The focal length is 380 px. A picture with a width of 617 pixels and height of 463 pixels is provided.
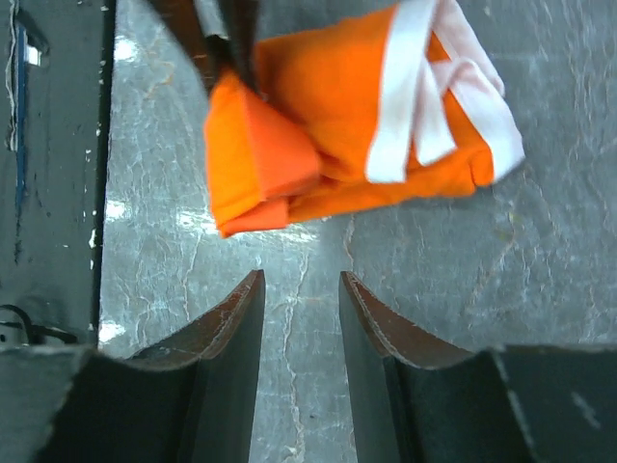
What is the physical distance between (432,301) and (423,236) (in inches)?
1.50

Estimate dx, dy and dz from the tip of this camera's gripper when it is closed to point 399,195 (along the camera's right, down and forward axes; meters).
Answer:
(0.050, -0.040, 0.046)

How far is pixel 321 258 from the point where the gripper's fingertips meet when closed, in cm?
7.9

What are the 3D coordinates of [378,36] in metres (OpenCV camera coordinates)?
(0.033, -0.091, 0.175)

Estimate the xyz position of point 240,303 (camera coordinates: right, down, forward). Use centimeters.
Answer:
(-1.9, 2.1, 11.1)

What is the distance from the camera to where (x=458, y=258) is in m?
0.212

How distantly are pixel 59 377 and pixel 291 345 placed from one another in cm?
21.4

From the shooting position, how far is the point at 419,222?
213 mm

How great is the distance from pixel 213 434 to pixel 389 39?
17.1 cm

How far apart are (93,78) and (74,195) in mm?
78

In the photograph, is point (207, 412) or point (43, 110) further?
point (43, 110)

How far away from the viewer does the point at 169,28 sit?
0.467 feet

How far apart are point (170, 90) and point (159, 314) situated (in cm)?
14.7

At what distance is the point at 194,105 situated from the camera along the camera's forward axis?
232 millimetres

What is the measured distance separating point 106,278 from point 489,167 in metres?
0.248

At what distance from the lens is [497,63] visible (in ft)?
0.641

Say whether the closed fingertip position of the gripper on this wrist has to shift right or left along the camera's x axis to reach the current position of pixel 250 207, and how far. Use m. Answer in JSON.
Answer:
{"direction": "left", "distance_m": 0.024}

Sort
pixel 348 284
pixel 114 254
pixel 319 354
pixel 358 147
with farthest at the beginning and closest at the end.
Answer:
pixel 114 254 → pixel 319 354 → pixel 358 147 → pixel 348 284

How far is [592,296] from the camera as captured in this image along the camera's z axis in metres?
0.200

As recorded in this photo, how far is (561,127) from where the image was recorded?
0.634ft

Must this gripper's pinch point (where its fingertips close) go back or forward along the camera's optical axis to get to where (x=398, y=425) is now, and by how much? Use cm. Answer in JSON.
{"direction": "back", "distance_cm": 8.8}

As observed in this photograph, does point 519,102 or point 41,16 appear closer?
point 519,102

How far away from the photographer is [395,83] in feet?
0.560

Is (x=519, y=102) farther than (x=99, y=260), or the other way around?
(x=99, y=260)

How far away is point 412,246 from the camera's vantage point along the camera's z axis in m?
0.216

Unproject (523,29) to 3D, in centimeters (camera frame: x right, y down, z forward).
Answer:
(11.1, -10.4, 19.1)

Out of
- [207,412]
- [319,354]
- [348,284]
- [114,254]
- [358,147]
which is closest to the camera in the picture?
[207,412]
